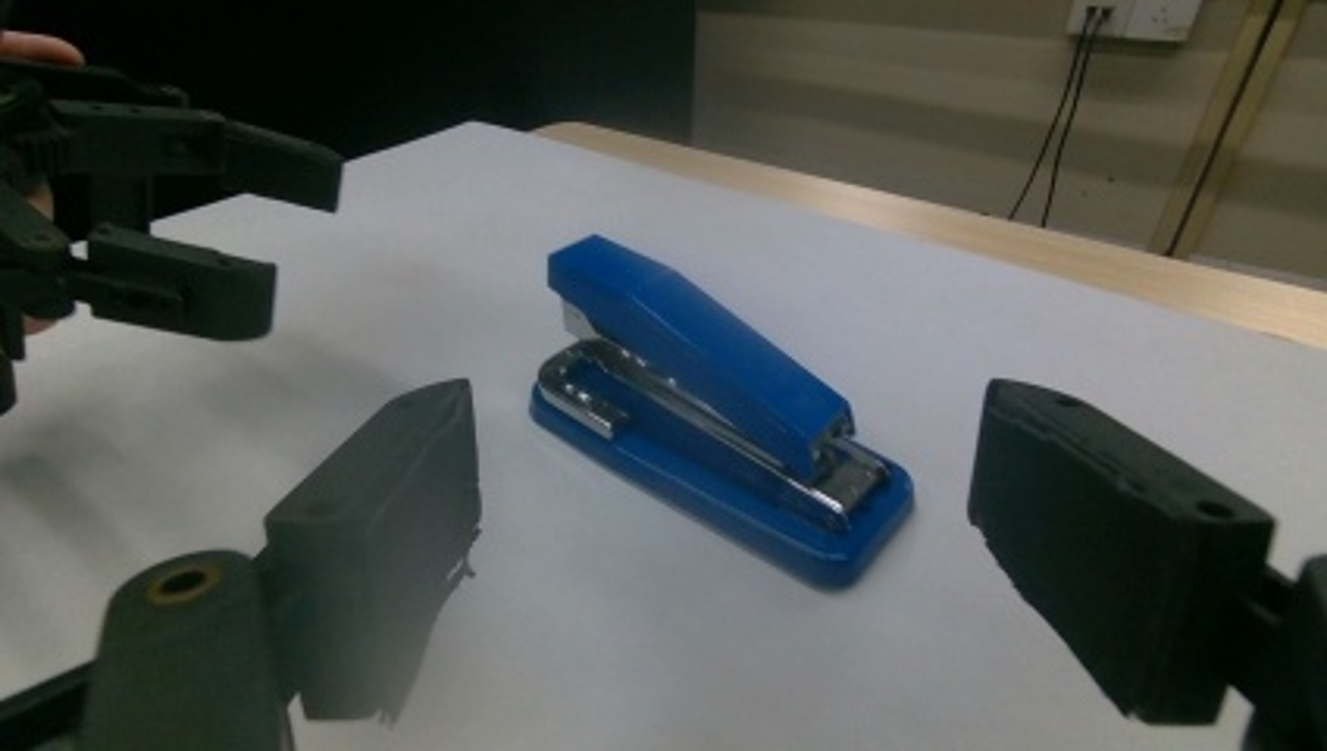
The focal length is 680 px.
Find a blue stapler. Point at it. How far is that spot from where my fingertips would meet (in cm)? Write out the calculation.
Where the fingertips would meet: at (716, 414), depth ~ 11.2 cm
Blue stapler: at (671, 395), depth ~ 21.7 cm
Ahead = object depth - fingertip depth = 21.7 - 11.2 = 10.5 cm
Right of the fingertips ~ -0.6 cm
Down from the fingertips ~ 0.0 cm
Straight-line distance = sqrt(ahead**2 + right**2 + down**2) = sqrt(10.5**2 + (-0.6)**2 + 0.0**2) = 10.5 cm
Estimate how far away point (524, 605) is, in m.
0.18
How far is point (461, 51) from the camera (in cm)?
91.8
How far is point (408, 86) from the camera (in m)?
0.88
